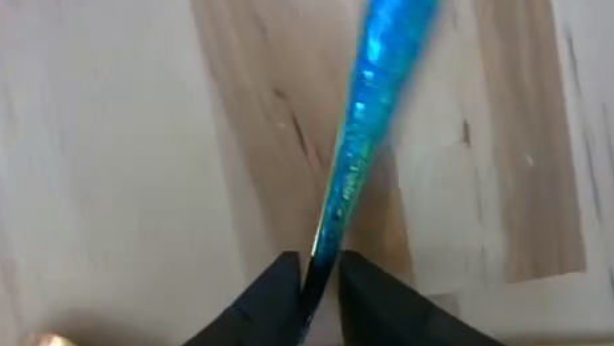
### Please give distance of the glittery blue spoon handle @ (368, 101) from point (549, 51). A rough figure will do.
45 mm.

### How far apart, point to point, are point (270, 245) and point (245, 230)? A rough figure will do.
8 mm.

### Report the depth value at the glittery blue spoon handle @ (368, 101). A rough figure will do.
107 mm.

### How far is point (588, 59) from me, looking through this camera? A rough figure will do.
107 mm.

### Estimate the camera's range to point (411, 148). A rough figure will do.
109 mm.

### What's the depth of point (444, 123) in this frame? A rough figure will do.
109 mm.

